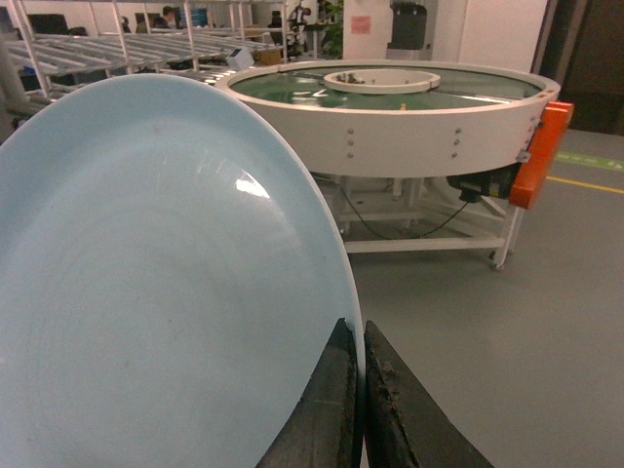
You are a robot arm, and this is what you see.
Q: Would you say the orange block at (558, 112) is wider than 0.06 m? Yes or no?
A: yes
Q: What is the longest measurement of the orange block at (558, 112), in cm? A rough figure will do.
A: 43 cm
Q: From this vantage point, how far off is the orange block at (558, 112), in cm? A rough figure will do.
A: 152 cm
